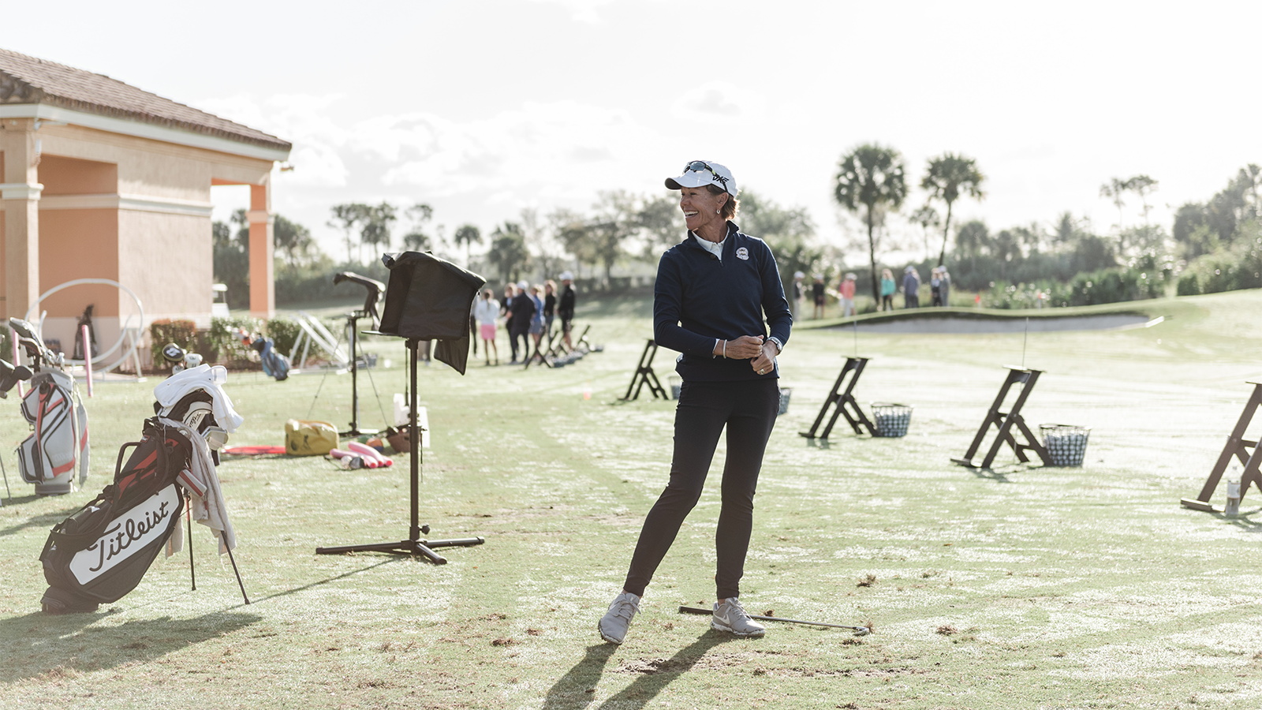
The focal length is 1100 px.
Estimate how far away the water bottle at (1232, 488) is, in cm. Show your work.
Endpoints: (1232, 466), (1231, 516)
True size ≈ 35.6 cm
Size in the image = √((1232 − 1231)² + (516 − 466)²) = 50 px
Distance from the camera = focal length × true size ÷ size in the image = 1100 × 35.6 ÷ 50 = 783.2 cm
